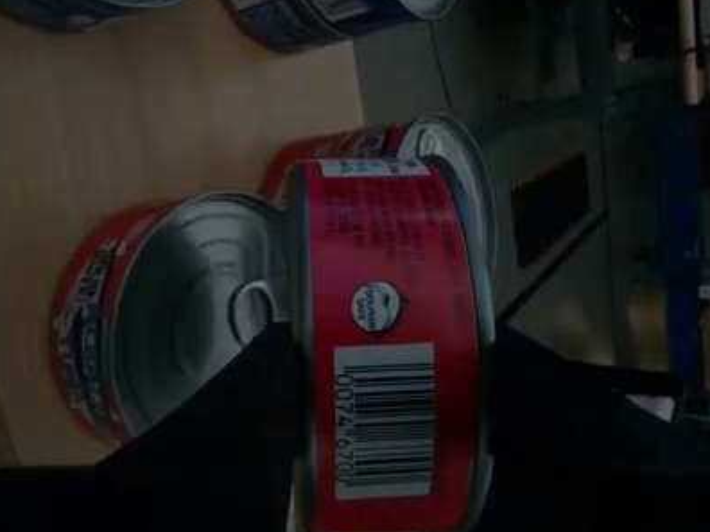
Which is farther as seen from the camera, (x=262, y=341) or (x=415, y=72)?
(x=415, y=72)

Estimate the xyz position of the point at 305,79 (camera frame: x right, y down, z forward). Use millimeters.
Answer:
(-22, -83, 254)

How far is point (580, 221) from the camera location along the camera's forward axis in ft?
11.788

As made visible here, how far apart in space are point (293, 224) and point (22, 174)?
0.098m

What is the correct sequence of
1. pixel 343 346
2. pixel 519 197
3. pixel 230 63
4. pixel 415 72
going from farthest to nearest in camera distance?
pixel 519 197, pixel 415 72, pixel 230 63, pixel 343 346

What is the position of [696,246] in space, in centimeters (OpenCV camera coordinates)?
(244.8, -14.4, 427.0)

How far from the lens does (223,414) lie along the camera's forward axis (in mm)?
68

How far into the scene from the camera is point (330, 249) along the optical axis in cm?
9.6

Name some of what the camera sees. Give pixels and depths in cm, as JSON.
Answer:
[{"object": "red tin", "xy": [389, 334], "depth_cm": 9.4}, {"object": "barcoded side wall", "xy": [389, 405], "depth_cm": 9.4}]

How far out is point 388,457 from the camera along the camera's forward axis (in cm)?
9.6

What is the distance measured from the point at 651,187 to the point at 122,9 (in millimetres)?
5171

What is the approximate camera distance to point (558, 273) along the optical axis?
10.831 feet

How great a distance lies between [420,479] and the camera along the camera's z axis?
9.8cm

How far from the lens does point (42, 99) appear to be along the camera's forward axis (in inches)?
6.23

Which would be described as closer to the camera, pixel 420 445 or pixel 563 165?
pixel 420 445

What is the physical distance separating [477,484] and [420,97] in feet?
7.098

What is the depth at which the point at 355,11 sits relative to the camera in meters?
0.201

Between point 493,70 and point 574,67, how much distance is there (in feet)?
1.333
